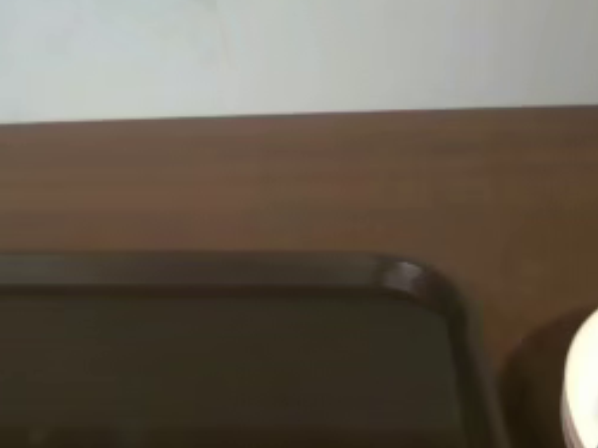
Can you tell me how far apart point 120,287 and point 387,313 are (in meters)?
0.146

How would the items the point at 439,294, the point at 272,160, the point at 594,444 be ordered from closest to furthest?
the point at 594,444 → the point at 439,294 → the point at 272,160

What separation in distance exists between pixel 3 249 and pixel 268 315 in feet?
0.594

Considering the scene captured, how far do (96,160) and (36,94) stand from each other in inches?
3.97

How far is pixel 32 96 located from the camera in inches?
24.35

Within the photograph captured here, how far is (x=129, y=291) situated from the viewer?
0.424m

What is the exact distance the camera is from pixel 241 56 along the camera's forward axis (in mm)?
601

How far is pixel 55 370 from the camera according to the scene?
366 mm

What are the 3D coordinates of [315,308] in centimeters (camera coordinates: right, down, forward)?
(0.7, 4.4, 40.8)

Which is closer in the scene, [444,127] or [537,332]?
[537,332]

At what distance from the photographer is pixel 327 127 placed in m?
0.606

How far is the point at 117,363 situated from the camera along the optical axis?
14.62 inches

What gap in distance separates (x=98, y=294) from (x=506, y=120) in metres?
0.346

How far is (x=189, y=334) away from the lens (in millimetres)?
389

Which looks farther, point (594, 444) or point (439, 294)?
point (439, 294)

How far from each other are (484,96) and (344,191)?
172 millimetres

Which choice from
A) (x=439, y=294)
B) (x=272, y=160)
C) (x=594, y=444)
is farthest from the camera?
(x=272, y=160)

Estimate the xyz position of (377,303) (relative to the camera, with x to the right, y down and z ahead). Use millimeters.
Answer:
(39, 41, 409)

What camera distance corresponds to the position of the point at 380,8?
583 millimetres

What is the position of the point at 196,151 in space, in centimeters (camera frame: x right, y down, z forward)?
(-7.8, -5.5, 57.5)

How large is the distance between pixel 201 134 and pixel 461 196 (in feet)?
0.684

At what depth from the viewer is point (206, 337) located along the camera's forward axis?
0.387 metres

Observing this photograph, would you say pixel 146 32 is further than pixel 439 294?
Yes
